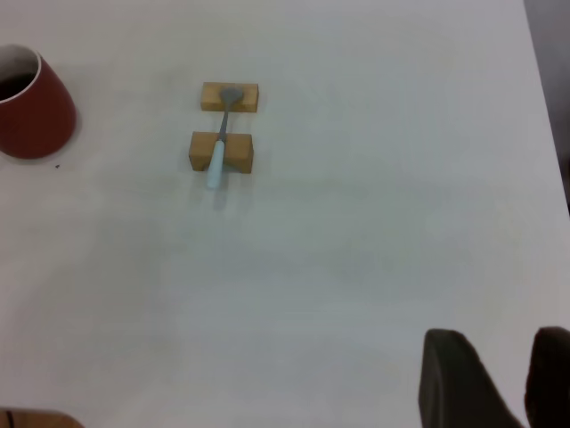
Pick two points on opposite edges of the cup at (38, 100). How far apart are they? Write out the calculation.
Real span ≈ 10.4 cm
Edges: (38, 53), (38, 157)
Apparent span = 157 - 53 = 104 px
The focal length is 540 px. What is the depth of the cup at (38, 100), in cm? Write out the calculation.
Depth = focal length * real span / apparent span = 540 * 10.4 / 104 = 54.0 cm
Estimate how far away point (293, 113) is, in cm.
59.6
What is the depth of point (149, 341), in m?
0.472
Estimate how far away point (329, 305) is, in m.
0.486
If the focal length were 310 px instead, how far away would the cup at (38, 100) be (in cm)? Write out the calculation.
Depth = focal length * real span / apparent span = 310 * 10.4 / 104 = 31.0 cm
